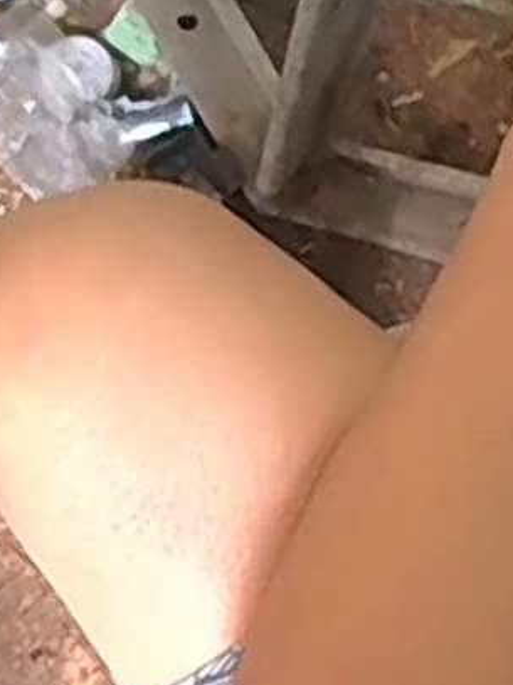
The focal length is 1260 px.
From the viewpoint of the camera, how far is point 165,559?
339 mm

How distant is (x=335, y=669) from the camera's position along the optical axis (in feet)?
0.951

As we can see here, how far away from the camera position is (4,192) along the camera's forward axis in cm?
85.3

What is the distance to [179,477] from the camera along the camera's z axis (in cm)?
33.7

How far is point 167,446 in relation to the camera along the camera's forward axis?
1.104 feet

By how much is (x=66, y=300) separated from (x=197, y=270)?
3.7cm

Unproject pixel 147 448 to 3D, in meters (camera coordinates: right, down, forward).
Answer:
(-0.028, 0.027, 0.336)

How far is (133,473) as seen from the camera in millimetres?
336

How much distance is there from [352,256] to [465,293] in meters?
0.507

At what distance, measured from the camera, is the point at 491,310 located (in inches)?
12.63

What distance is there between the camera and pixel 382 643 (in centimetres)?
28.9

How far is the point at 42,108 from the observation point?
32.94 inches

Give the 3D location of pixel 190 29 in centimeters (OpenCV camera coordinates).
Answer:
(-4.5, -21.0, 83.2)

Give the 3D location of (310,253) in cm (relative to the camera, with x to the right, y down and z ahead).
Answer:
(3.6, -6.0, 83.8)
